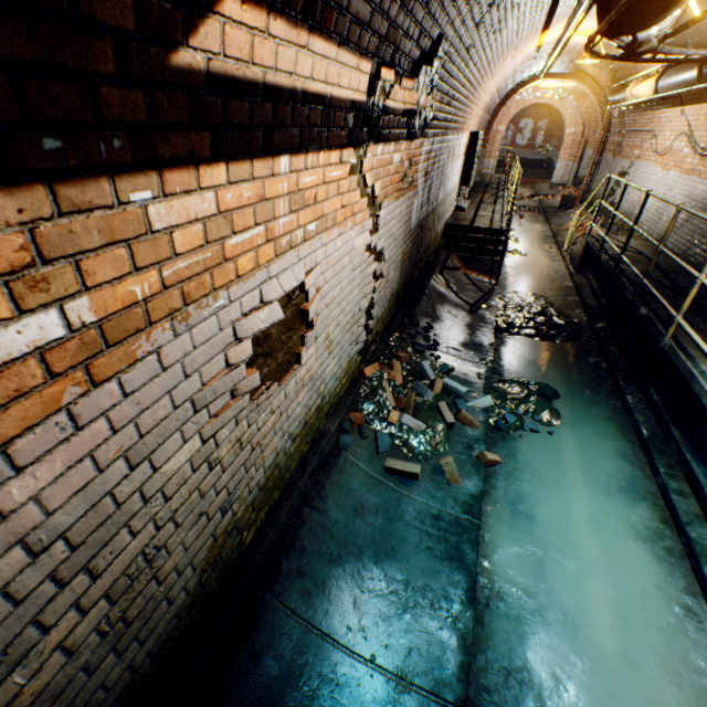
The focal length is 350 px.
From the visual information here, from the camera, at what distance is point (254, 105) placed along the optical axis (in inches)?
51.9

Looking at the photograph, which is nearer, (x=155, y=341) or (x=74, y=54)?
(x=74, y=54)

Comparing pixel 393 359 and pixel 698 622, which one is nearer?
pixel 698 622

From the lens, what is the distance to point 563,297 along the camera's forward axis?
24.6 feet

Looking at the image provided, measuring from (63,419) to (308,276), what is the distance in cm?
141

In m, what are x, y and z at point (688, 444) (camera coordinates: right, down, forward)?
(3.43, 0.93, 3.62)

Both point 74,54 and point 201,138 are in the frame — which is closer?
point 74,54

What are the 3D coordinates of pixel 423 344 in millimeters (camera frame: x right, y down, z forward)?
(1016, -136, 5121)

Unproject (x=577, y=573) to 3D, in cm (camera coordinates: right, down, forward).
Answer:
(178, 175, 281)

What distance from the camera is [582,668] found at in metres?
2.31

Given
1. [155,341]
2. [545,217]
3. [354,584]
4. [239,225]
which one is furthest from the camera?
[545,217]

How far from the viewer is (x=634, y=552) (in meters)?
2.96

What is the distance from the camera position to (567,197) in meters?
14.8

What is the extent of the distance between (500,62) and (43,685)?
979 centimetres

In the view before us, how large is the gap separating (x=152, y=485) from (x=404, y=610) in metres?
2.00

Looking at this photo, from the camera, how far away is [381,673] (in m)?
2.13

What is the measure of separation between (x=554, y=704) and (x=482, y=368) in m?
3.45

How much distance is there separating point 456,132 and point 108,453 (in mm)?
7698

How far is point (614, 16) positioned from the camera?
2.09m

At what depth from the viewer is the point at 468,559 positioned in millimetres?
2754

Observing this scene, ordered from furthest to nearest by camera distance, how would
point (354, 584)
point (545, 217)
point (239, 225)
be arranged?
point (545, 217) > point (354, 584) > point (239, 225)

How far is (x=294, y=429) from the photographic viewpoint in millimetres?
2533

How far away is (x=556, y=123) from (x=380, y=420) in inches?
1439
